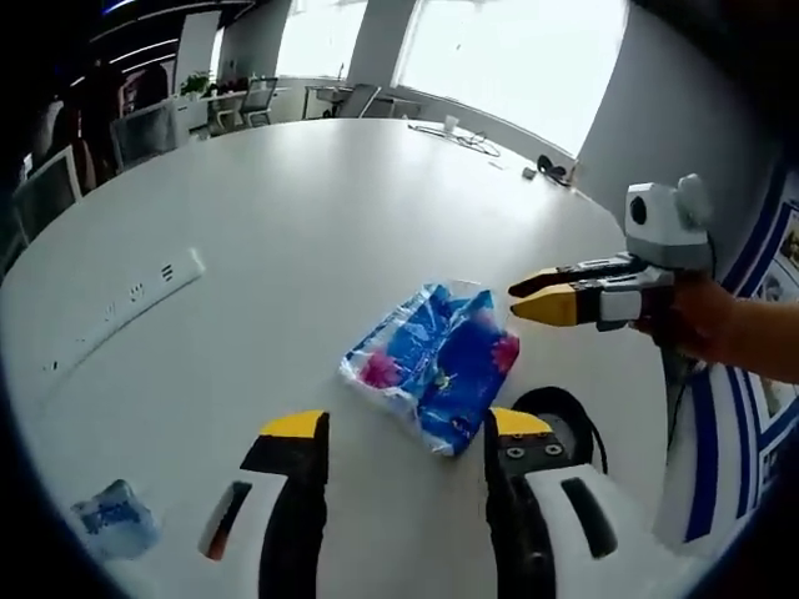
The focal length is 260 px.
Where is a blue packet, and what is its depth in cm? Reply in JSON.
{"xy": [433, 362], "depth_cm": 16.3}
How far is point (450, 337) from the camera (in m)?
0.195
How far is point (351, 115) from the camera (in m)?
1.018
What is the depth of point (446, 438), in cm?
15.2
